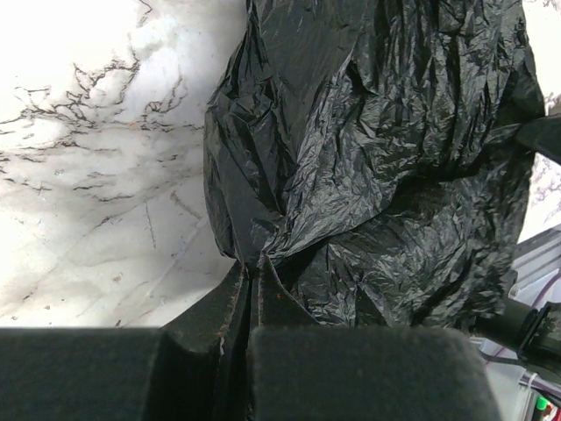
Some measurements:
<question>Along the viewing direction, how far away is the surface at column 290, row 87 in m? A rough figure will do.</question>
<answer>0.15m.</answer>
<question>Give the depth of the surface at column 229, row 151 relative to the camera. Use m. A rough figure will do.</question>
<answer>0.15m.</answer>
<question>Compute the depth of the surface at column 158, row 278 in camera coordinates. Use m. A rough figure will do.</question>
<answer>0.23m.</answer>
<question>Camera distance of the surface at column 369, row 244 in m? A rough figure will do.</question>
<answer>0.19m.</answer>
